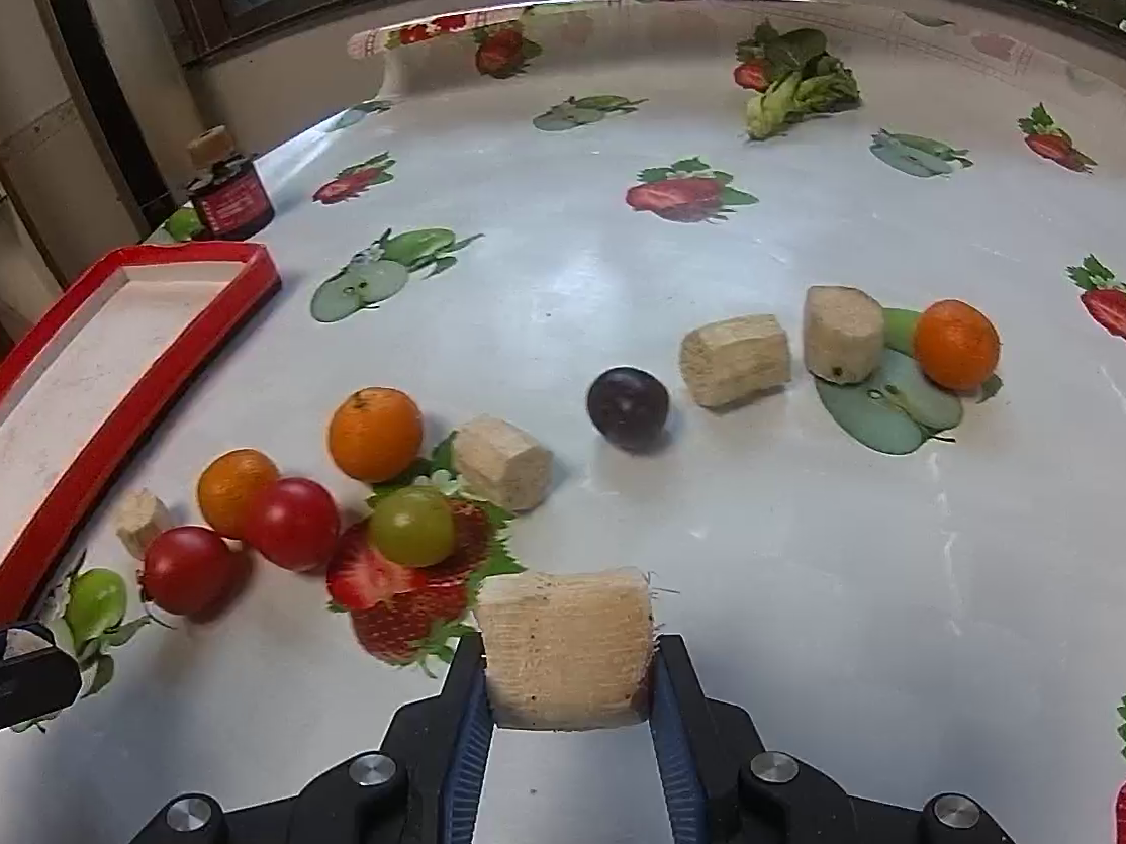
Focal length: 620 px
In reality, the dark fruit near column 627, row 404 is 28 millimetres wide.
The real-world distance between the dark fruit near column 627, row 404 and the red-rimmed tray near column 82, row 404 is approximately 333 millimetres.
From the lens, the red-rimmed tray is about 295 millimetres away.
